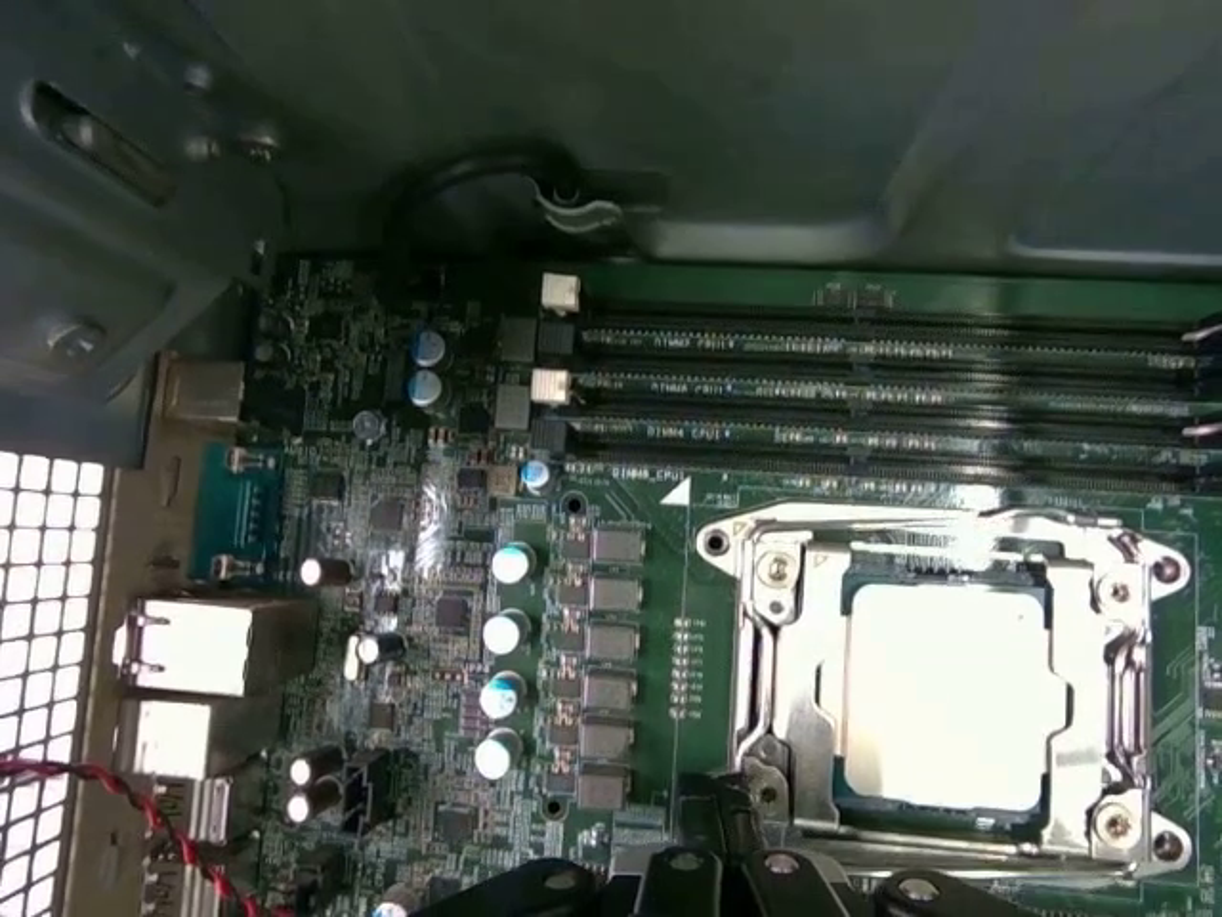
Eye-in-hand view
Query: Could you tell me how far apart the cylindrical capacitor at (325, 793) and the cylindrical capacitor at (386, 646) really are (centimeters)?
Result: 3.3 cm or so.
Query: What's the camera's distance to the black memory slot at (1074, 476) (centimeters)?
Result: Looks like 16.2 cm.
